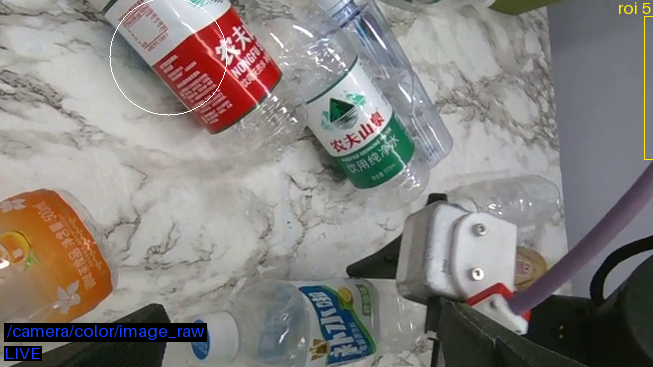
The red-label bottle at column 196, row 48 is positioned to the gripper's left.
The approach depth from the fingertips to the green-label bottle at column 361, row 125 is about 22.5 centimetres.
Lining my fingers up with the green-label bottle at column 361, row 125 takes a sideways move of 3.7 centimetres right.
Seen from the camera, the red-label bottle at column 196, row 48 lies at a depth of 26.9 centimetres.
